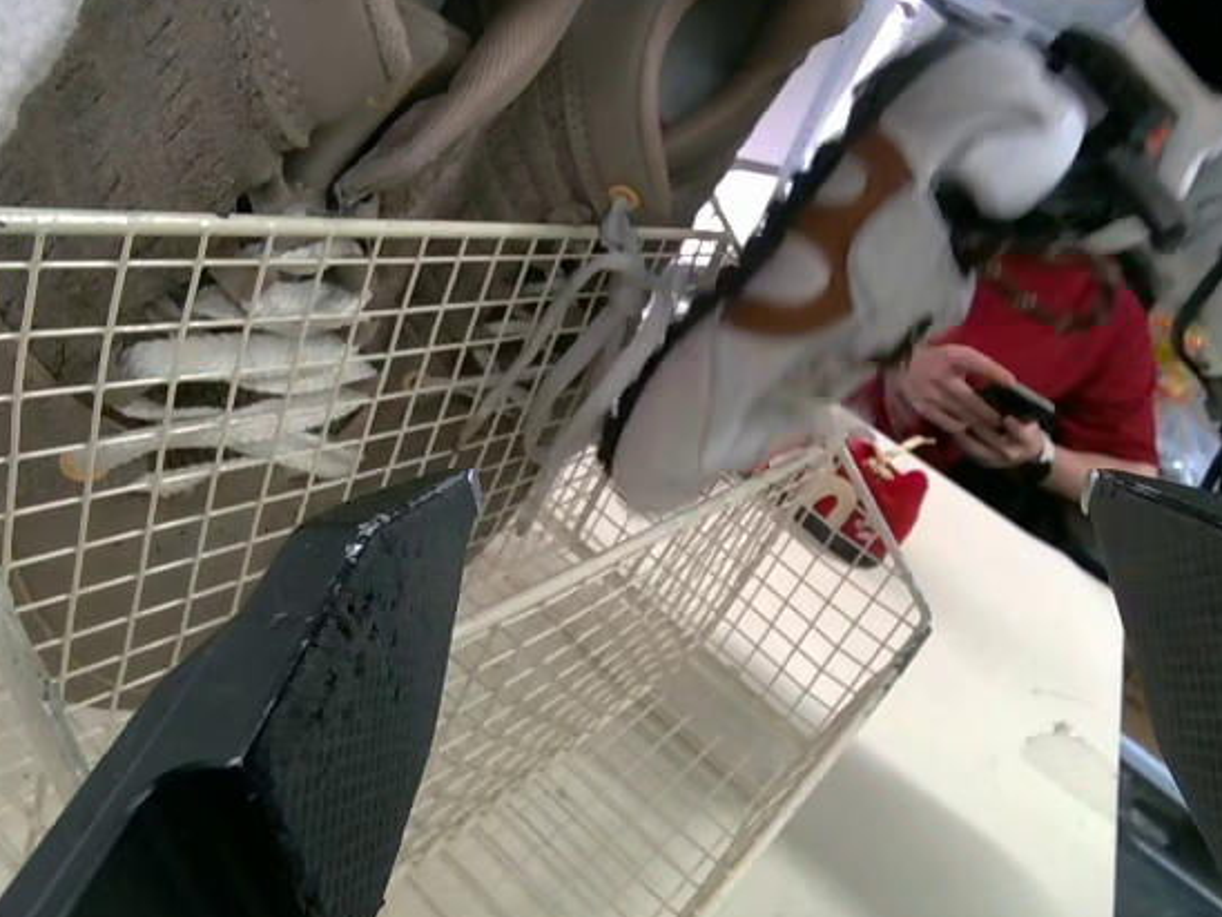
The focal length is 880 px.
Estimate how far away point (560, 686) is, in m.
0.32
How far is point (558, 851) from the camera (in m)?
0.28
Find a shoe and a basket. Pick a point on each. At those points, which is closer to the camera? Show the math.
Shoe: at (848, 271), depth ≈ 23.0 cm
Basket: at (661, 677), depth ≈ 37.4 cm
Comparison: 23.0 < 37.4
Closer: shoe
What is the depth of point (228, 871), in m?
0.06
